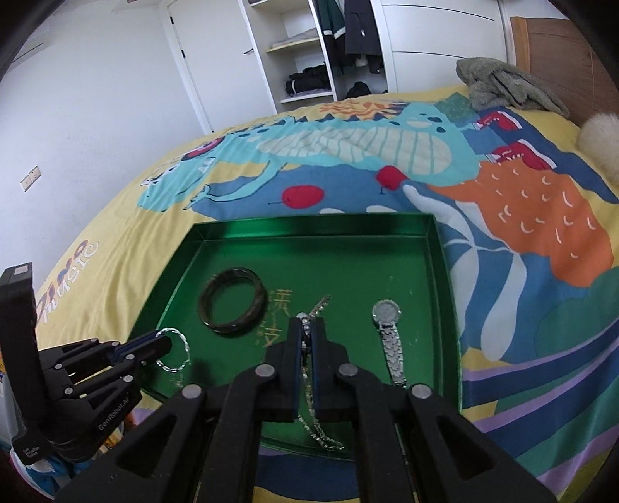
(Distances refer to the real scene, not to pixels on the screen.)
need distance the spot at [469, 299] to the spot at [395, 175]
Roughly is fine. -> 0.19 m
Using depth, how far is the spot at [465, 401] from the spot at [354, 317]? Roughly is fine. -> 0.12 m
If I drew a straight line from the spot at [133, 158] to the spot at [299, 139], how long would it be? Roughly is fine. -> 1.77 m
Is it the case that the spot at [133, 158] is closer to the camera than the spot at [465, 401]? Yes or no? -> no
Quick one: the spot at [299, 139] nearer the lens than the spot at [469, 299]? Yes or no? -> no
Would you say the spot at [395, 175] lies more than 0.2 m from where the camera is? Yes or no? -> yes
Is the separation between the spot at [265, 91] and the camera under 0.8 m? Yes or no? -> no
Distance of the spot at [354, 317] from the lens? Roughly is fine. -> 0.20 m
